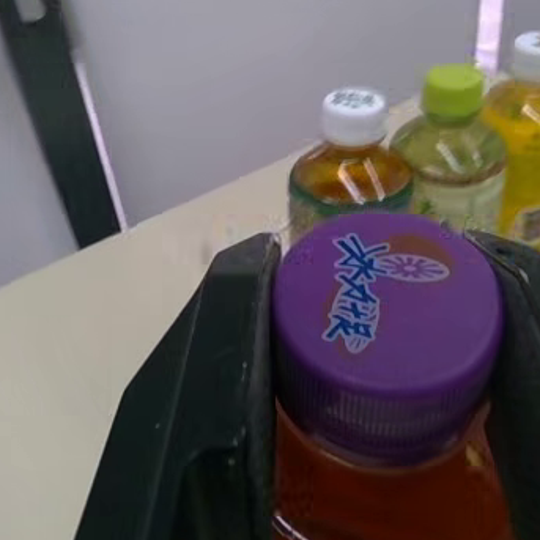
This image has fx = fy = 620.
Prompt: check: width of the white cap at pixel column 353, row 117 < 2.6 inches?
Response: yes

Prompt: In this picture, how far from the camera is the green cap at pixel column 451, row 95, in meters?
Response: approx. 0.305 meters

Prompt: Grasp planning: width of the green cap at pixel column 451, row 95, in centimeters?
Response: approx. 2.8 centimeters

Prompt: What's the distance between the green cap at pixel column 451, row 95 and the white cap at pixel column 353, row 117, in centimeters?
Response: approx. 5.5 centimeters

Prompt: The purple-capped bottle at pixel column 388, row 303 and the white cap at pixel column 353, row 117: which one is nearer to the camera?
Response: the purple-capped bottle

